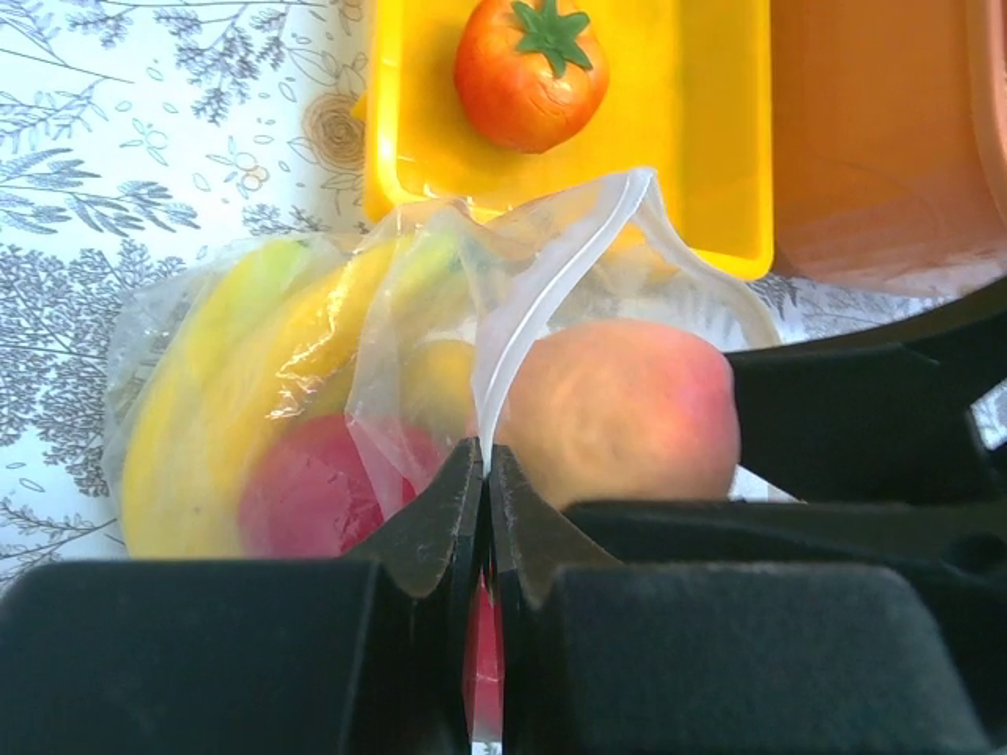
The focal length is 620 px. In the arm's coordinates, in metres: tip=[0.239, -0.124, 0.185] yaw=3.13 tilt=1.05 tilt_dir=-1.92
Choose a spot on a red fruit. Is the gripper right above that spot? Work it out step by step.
Red fruit: pixel (309, 502)
Going straight down, the gripper lands at: (312, 446)
Gap right in the picture: about -0.028 m
Gap up in the picture: about -0.015 m
Picture right, in the arm's axes = (cos(yaw), sin(yaw)) = (cos(3.13), sin(3.13)) = (-1.000, 0.012)
Picture up, in the arm's axes = (-sin(yaw), cos(yaw)) = (-0.012, -1.000)
Move = gap right * picture right + gap up * picture up = -0.028 * (-1.000, 0.012) + (-0.015) * (-0.012, -1.000) = (0.028, 0.015) m
New position = tip + move = (0.239, -0.124) + (0.028, 0.015) = (0.267, -0.109) m
Distance to move = sqrt(0.028^2 + 0.015^2) = 0.032 m
Lined up (within 0.02 m)? 0.032 >= 0.02, so no
